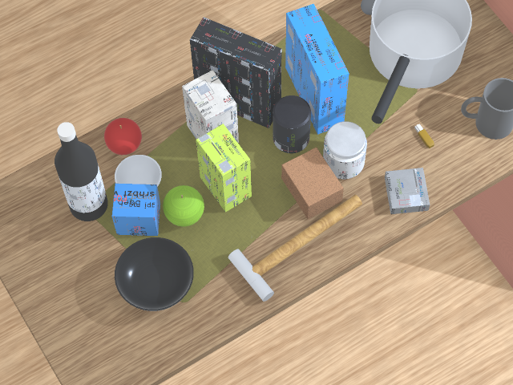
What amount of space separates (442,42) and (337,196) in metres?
0.437

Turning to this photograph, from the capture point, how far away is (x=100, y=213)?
2458 mm

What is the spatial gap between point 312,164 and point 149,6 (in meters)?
1.472

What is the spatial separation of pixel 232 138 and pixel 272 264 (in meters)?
0.252

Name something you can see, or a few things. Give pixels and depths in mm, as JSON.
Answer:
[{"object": "box", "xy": [209, 106], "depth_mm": 2393}]

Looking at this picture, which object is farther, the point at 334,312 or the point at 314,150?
the point at 334,312

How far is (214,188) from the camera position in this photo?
2.444 metres

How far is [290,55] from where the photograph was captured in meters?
2.527

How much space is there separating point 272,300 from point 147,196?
309mm

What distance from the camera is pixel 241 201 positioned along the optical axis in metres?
2.474

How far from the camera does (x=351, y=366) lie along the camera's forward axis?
128.61 inches

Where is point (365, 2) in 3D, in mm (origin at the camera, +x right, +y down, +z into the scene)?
(228, -397, 2638)

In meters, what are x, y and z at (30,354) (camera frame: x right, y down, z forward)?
(-0.589, 0.422, 3.291)

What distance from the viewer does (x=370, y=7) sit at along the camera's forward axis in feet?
8.646

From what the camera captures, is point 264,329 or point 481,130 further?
point 264,329

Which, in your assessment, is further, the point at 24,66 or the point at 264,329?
the point at 24,66

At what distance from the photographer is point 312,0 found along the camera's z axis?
12.353ft

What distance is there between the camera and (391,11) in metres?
2.650
